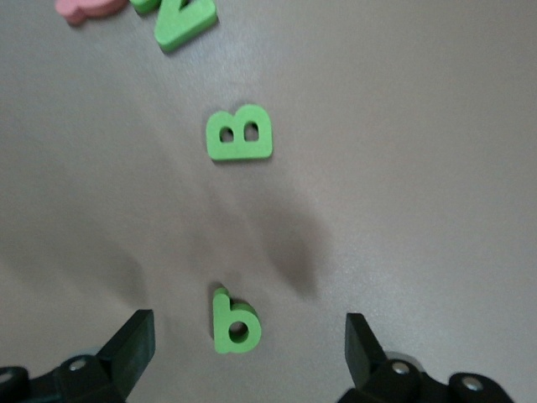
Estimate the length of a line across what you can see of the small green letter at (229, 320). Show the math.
Real size ≈ 2.3 cm
Edge pixels: (213, 320), (258, 320)
Size in the image = 258 − 213 = 45 px
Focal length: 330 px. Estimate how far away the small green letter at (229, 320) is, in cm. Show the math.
Depth = focal length × real size ÷ size in the image = 330 × 2.3 ÷ 45 = 16.9 cm
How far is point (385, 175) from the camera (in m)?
0.170
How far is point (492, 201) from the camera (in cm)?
17.7
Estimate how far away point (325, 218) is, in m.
0.170
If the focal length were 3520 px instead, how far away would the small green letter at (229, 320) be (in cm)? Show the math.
Depth = focal length × real size ÷ size in the image = 3520 × 2.3 ÷ 45 = 179.9 cm
